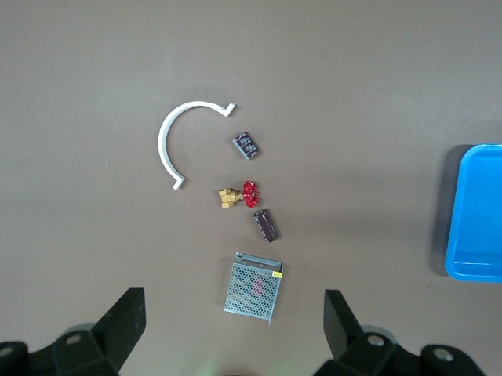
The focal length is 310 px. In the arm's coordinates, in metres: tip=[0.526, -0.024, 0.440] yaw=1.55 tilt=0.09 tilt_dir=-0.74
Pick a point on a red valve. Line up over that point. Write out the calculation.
Red valve: at (249, 188)
Spot straight below the gripper: (261, 188)
Offset right in the image ≈ -0.020 m
Offset up in the image ≈ 0.006 m
Image right, in the arm's axes = (cos(yaw), sin(yaw)) = (cos(1.55), sin(1.55)) = (0.021, 1.000)
Image up, in the arm's axes = (-sin(yaw), cos(yaw)) = (-1.000, 0.021)
Move = offset right × image right + offset up × image up = -0.020 × (0.021, 1.000) + 0.006 × (-1.000, 0.021) = (-0.006, -0.020) m
Goal = tip + move = (0.526, -0.024) + (-0.006, -0.020) = (0.520, -0.044) m
Length of the move = √((-0.006)² + (-0.020)²) = 0.021 m
Lined up before moving (within 0.02 m)? 0.021 ≥ 0.02, so no
